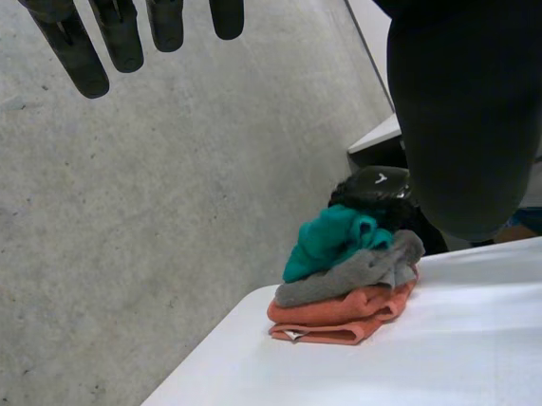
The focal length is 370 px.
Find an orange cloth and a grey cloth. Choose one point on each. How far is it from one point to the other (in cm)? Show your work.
Orange cloth: pixel (346, 320), depth ≈ 54.6 cm
Grey cloth: pixel (369, 267), depth ≈ 54.0 cm
Gap across the image ≈ 8.4 cm
Depth gap = 54.6 - 54.0 = 0.6 cm
Distance = √(gap across the image² + depth gap²) = √(8.4² + 0.6²) = 8.4 cm
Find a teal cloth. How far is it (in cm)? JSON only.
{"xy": [343, 230], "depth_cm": 56.2}
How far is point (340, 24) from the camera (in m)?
2.28
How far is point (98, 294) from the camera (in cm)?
65.5
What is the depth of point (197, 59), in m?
1.09
